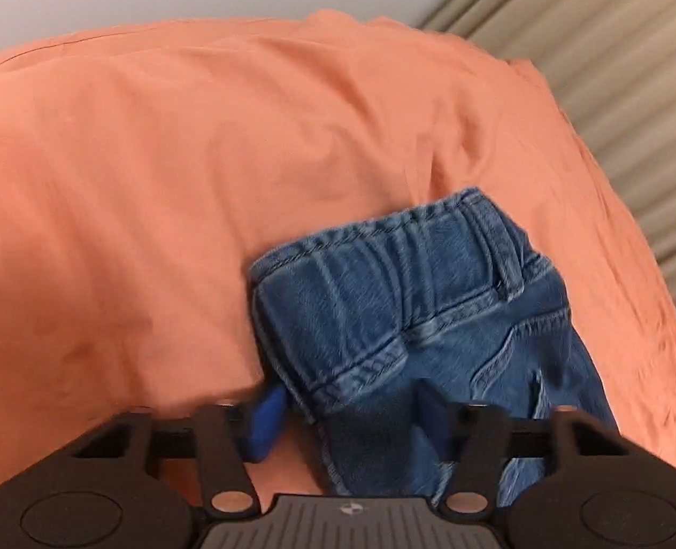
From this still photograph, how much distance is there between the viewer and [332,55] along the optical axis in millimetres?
228

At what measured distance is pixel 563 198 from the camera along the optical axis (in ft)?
1.386

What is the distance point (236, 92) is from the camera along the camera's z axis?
0.594 ft

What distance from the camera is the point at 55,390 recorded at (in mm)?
87

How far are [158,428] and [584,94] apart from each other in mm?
1649

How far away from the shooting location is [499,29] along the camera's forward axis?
4.147ft

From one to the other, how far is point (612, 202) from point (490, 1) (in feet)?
3.409

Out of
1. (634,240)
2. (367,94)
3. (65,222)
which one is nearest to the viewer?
(65,222)

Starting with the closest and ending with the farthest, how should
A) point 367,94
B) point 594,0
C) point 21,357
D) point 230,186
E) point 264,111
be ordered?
point 21,357 → point 230,186 → point 264,111 → point 367,94 → point 594,0

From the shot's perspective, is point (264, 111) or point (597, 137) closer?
point (264, 111)

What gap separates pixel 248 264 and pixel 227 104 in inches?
3.50

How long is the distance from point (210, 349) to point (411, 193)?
13.4cm

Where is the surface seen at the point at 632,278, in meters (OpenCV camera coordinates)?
(0.591, 0.001, 0.638)

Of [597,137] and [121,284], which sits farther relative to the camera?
[597,137]

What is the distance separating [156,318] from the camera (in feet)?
0.352

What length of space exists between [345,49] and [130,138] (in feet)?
0.552

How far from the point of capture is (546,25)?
1147mm

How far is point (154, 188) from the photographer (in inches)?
5.06

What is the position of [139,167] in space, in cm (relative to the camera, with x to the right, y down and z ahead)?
(-7.3, -4.0, 13.0)

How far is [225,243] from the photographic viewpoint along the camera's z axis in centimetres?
13.3

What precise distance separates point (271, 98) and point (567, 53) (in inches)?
59.96

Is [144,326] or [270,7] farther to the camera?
[270,7]

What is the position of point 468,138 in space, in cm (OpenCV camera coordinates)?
(10.0, -10.6, 28.4)
